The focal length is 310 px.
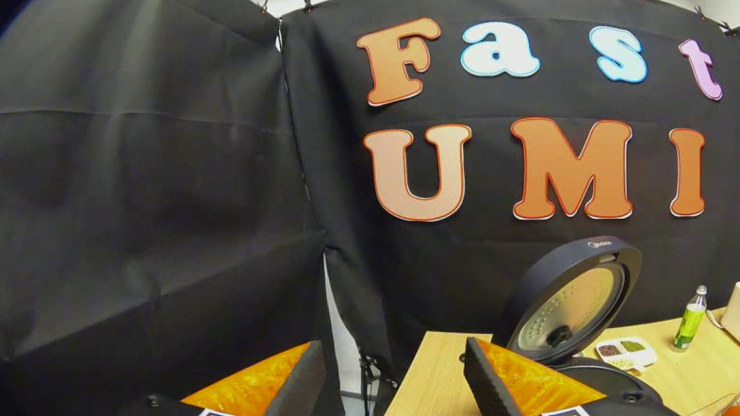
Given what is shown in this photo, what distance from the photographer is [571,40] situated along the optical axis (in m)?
0.62

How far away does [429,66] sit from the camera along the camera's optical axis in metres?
0.79

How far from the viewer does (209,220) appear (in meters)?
0.60

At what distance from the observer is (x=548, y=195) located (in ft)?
2.32

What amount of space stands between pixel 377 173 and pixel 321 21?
0.67m

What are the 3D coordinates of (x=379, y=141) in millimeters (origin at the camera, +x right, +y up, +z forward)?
(26, 220, 866)

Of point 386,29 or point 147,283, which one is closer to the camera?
point 147,283

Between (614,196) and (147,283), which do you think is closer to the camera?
(147,283)

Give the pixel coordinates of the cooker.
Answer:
(596, 373)

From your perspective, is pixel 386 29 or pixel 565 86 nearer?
pixel 565 86

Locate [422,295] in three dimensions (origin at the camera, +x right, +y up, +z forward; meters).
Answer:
(0.165, -0.316, 0.908)

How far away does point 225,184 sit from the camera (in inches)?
26.11

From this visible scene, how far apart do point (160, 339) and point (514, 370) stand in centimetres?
59.0

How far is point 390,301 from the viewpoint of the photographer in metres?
1.01

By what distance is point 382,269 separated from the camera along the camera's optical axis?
1002 mm

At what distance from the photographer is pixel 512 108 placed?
0.72 m

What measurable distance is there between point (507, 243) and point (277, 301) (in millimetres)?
656

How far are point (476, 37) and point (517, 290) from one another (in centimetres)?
82.7
